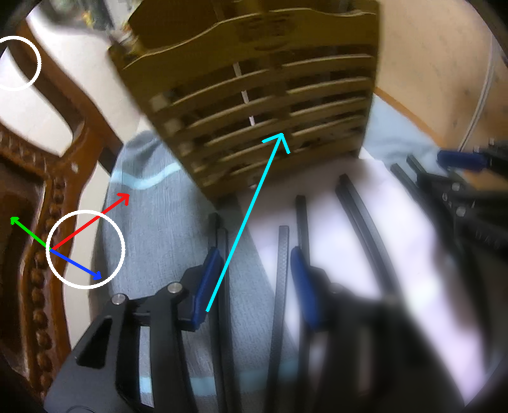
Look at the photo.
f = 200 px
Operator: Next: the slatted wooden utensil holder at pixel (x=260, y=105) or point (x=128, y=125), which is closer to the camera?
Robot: slatted wooden utensil holder at pixel (x=260, y=105)
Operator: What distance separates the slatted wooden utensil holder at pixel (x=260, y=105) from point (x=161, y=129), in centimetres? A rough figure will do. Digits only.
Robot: 5
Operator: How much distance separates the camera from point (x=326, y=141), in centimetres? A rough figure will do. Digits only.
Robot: 13
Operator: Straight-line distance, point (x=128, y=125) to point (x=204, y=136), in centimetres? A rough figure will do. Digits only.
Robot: 141
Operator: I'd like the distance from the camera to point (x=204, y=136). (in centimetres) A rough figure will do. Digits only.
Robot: 10
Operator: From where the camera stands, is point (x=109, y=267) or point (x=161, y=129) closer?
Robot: point (x=161, y=129)
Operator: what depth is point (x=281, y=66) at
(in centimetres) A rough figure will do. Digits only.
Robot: 7
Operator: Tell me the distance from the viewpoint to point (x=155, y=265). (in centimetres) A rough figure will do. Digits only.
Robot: 13
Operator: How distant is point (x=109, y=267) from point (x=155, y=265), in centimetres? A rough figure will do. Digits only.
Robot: 6
